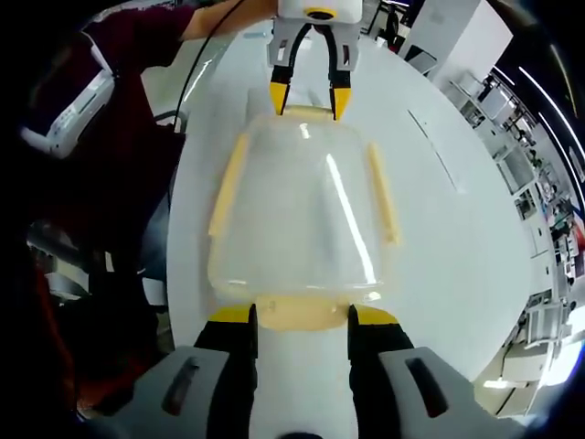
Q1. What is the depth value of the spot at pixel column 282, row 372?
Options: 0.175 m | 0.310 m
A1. 0.175 m

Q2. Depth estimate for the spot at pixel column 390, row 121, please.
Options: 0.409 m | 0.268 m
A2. 0.409 m

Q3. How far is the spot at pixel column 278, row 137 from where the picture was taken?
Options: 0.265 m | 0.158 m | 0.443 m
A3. 0.265 m

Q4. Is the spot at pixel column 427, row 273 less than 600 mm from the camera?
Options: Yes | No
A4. Yes

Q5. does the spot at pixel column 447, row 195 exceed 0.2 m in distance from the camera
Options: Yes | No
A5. Yes

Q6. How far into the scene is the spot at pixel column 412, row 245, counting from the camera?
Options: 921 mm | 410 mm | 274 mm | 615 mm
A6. 274 mm

